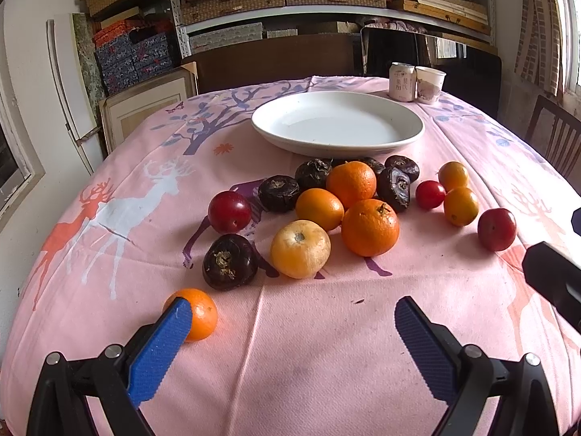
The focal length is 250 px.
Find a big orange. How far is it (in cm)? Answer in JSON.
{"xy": [371, 224], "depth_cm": 16.9}
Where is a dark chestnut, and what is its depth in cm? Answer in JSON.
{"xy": [230, 264], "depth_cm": 17.4}
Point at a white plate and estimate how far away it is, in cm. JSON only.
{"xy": [330, 124], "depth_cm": 36.7}
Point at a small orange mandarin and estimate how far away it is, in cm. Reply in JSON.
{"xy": [353, 180], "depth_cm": 20.3}
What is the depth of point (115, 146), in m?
1.14
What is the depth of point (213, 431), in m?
0.10
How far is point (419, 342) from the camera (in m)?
0.08
